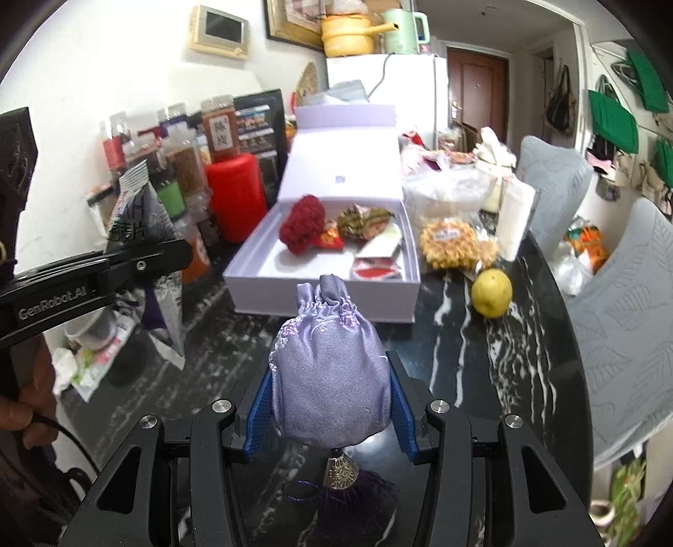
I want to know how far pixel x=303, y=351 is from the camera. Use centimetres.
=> approximately 9.5 cm
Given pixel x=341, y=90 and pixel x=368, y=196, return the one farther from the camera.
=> pixel x=341, y=90
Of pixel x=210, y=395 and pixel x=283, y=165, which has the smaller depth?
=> pixel x=210, y=395
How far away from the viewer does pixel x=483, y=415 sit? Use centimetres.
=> approximately 18.8 cm
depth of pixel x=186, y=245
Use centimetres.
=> approximately 13.9 cm
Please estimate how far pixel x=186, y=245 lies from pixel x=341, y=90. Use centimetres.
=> approximately 66.9 cm
